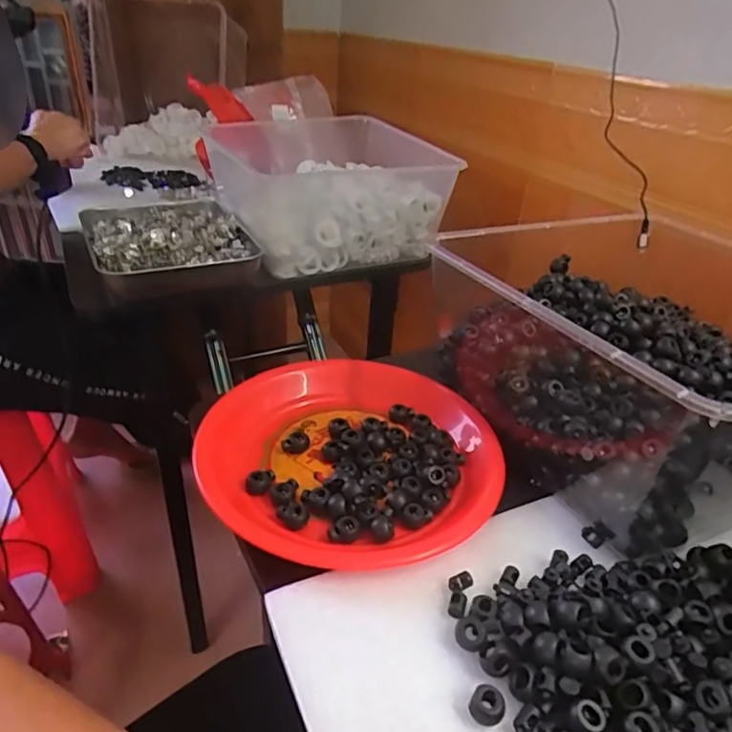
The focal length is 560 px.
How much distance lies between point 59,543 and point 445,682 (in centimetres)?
105.1

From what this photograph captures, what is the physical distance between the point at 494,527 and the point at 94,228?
636mm

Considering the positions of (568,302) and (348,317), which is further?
(348,317)

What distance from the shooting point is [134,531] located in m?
1.282

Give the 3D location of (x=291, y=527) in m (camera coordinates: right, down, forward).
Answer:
(-0.051, 0.112, 0.389)

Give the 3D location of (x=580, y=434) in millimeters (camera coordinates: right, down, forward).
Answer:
(152, 49, 399)

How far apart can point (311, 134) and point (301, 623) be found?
81.8cm

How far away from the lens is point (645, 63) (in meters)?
0.793

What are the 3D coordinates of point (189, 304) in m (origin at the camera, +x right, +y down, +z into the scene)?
(-0.232, -0.081, 0.739)

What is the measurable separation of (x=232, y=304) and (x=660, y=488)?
568 mm

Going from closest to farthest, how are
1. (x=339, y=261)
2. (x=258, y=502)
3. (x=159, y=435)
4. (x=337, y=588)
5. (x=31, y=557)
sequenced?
(x=337, y=588)
(x=258, y=502)
(x=339, y=261)
(x=31, y=557)
(x=159, y=435)

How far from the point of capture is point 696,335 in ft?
1.525

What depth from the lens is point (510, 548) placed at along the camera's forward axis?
1.229ft

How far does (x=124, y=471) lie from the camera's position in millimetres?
1437

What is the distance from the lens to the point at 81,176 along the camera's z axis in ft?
3.417

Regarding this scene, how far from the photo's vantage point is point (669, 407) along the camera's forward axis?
39.6 centimetres

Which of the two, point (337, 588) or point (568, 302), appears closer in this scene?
point (337, 588)

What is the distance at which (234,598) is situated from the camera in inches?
45.07

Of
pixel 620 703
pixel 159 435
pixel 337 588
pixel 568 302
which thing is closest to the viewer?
pixel 620 703

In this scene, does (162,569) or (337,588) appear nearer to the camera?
(337,588)

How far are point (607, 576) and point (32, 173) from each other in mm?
876

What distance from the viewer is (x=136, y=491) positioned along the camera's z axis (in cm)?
138.1

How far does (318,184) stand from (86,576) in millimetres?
967
